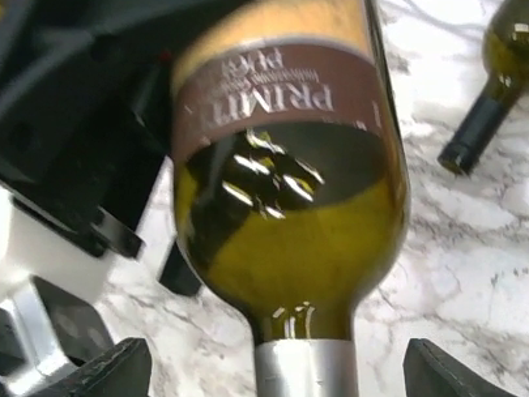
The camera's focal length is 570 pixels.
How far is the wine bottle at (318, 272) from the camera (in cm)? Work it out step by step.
Physical size ~ 5.4 cm
Edges: (200, 278), (388, 270)
Size in the image = sqrt((388 - 200)**2 + (278 - 270)**2) = 188 px
Distance from the camera = focal length * physical size / size in the image = 570 * 5.4 / 188 = 16.4 cm
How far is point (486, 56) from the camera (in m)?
0.43
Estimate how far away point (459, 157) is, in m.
0.43
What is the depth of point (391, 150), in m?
0.17
